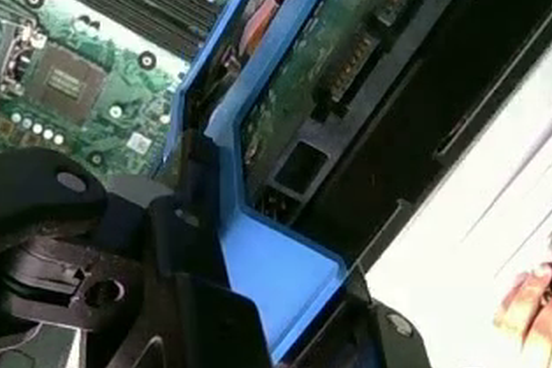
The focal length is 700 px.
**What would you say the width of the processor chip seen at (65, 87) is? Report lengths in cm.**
~4.0 centimetres

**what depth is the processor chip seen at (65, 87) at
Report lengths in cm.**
~43.4 centimetres

